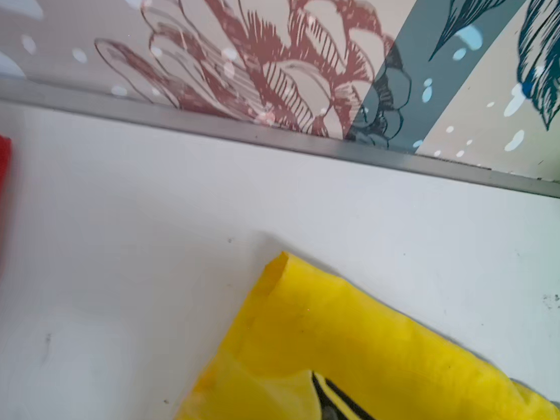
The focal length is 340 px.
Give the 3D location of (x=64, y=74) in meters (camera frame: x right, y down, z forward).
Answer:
(-0.164, -0.097, 0.287)

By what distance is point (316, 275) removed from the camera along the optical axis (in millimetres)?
241

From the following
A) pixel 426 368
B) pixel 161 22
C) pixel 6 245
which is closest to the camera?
pixel 6 245

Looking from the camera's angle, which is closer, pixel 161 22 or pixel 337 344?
pixel 337 344

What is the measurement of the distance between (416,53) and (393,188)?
0.109 meters

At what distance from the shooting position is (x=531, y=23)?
0.264 m

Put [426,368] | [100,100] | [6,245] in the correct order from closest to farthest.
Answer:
1. [6,245]
2. [426,368]
3. [100,100]

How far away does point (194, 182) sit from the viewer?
0.262 metres

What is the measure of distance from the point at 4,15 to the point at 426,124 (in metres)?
0.349

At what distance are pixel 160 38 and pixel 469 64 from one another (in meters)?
0.256

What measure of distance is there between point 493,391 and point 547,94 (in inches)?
10.74

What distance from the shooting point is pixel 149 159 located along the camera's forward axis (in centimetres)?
26.0

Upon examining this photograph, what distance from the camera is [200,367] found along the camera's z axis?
0.673ft

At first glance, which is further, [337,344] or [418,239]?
[418,239]

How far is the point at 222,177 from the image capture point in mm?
269

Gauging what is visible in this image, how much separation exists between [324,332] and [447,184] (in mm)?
207

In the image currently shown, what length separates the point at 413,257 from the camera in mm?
284

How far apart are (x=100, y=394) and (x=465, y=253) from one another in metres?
0.300

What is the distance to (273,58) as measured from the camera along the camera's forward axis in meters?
0.282

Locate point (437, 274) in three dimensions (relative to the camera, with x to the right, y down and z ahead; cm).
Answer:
(13.8, 5.3, 28.3)

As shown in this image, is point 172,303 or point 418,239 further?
point 418,239

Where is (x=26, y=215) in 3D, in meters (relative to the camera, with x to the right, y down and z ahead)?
(-0.151, 0.004, 0.221)

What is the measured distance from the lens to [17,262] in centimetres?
20.8
